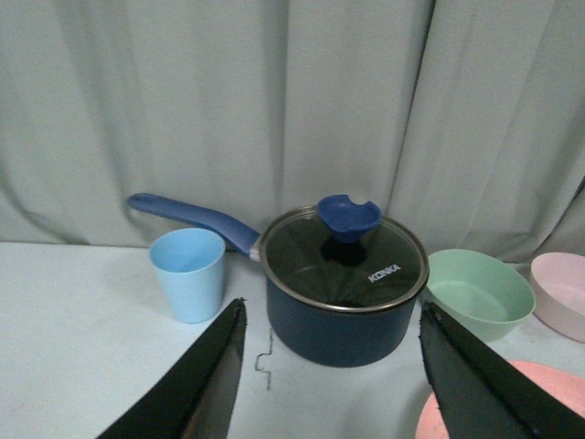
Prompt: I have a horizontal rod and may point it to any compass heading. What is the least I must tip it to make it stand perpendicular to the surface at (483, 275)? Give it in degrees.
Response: About 24°.

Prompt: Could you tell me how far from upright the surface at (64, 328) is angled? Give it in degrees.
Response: About 90°.

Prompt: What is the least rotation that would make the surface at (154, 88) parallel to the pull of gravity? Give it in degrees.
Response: About 5°.

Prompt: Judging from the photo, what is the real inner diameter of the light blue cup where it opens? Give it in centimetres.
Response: About 7 centimetres.

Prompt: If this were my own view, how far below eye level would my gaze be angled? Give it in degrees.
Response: About 33°.

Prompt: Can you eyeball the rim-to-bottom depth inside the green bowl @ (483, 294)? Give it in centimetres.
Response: About 4 centimetres.

